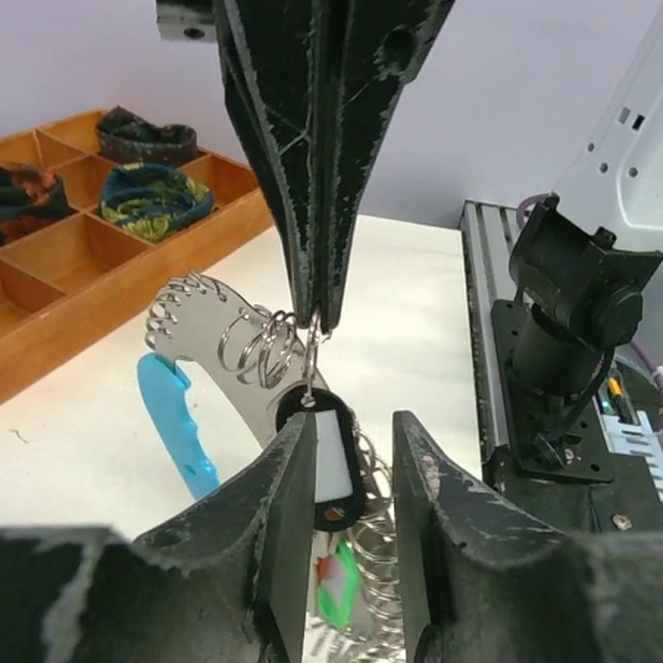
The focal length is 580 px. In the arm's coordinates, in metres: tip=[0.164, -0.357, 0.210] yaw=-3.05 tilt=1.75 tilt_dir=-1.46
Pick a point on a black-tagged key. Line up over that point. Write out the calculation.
Black-tagged key: at (338, 496)
Going straight down, the gripper lands at: (343, 503)
Error right in the picture ≈ -0.001 m
Error up in the picture ≈ 0.001 m
Picture right, in the arm's axes = (cos(yaw), sin(yaw)) = (cos(-3.05), sin(-3.05)) = (-0.996, -0.091)
Picture up, in the arm's axes = (-sin(yaw), cos(yaw)) = (0.091, -0.996)
Move = error right · picture right + error up · picture up = -0.001 · (-0.996, -0.091) + 0.001 · (0.091, -0.996) = (0.001, -0.001) m
Goal = tip + move = (0.164, -0.357) + (0.001, -0.001) = (0.165, -0.358) m
Distance to move = √(0.001² + (-0.001)²) = 0.001 m
Lined up before the move (within 0.02 m)? 0.001 < 0.02, so yes
